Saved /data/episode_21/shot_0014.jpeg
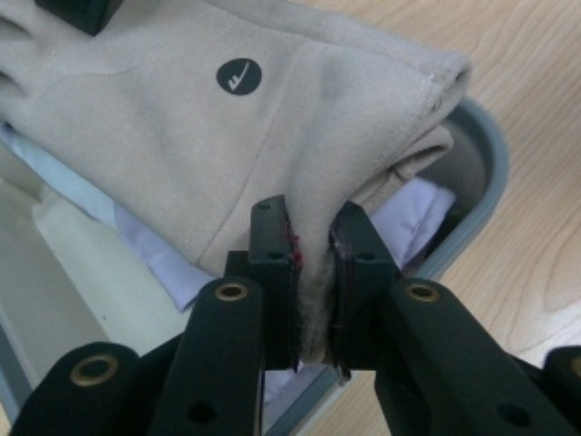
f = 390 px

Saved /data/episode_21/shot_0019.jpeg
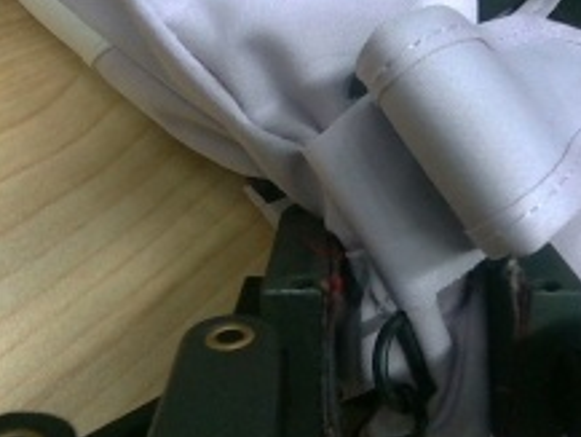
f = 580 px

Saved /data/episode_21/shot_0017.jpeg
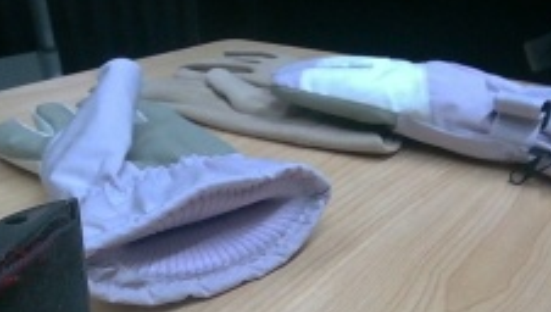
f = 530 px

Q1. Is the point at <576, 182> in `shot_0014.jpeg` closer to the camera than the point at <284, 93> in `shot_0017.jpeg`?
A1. Yes.

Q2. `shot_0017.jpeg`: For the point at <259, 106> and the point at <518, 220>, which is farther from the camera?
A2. The point at <259, 106>.

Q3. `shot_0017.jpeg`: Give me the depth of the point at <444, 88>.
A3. 33.7 centimetres.

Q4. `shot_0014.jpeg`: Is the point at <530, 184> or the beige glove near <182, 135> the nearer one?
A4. The beige glove near <182, 135>.

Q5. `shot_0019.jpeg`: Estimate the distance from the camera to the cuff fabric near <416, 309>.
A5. 8.2 centimetres.

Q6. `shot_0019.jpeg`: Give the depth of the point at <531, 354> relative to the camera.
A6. 7.5 centimetres.

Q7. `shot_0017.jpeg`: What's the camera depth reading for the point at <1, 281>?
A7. 6.5 centimetres.

